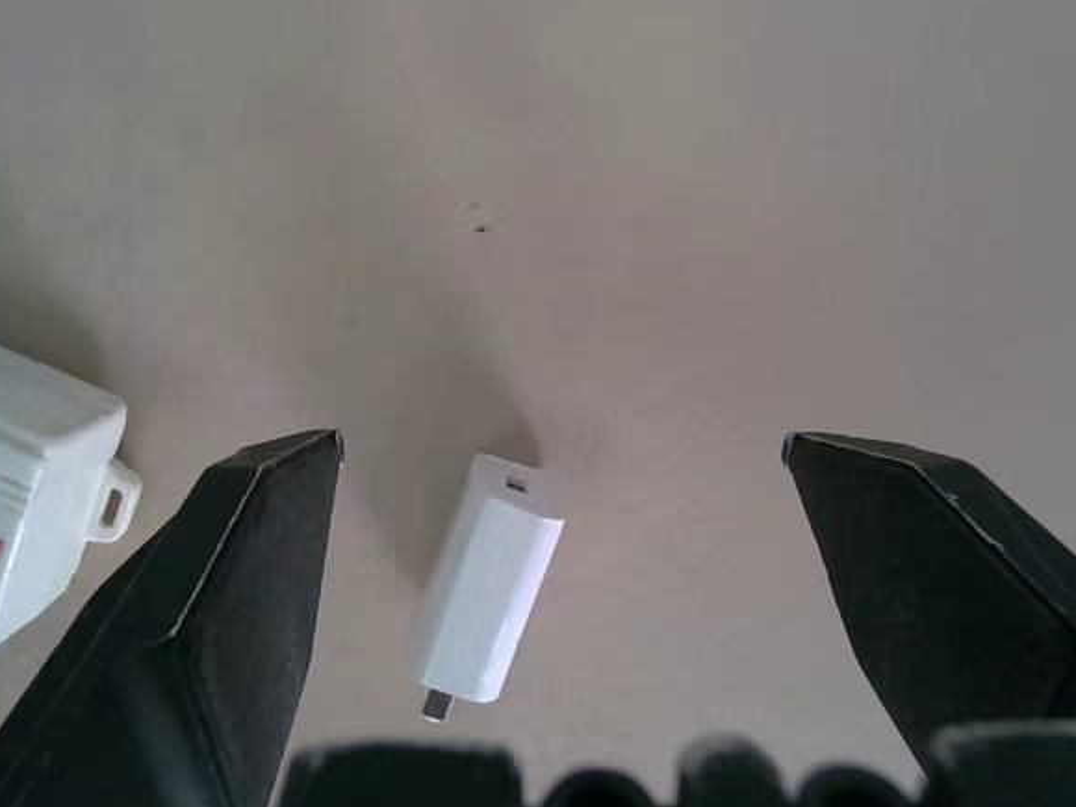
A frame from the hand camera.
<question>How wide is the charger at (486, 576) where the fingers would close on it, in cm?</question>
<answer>That'd be about 2.4 cm.</answer>
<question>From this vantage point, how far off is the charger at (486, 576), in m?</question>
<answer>Around 0.165 m.</answer>
